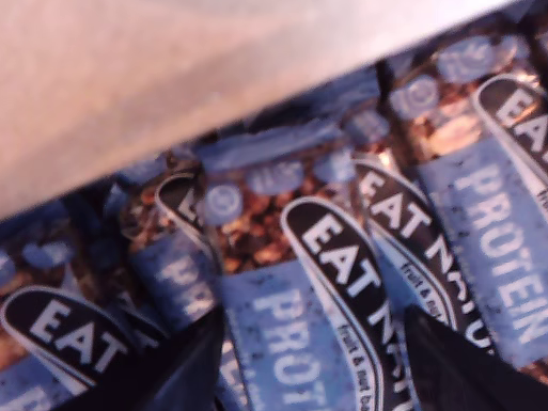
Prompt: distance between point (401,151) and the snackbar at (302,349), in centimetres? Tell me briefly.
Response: Best guess: 5.7 cm.

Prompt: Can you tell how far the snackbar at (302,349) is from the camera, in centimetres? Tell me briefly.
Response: Somewhere near 11.9 cm.

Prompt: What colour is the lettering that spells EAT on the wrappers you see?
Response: The lettering is white.

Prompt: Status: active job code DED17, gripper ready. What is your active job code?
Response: DED17

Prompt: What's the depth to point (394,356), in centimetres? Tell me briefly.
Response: I'd estimate 12.3 cm.

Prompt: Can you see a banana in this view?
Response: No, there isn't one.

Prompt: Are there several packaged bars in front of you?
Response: Yes, several.

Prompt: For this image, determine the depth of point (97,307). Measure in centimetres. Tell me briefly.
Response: 12.2 cm, roughly.

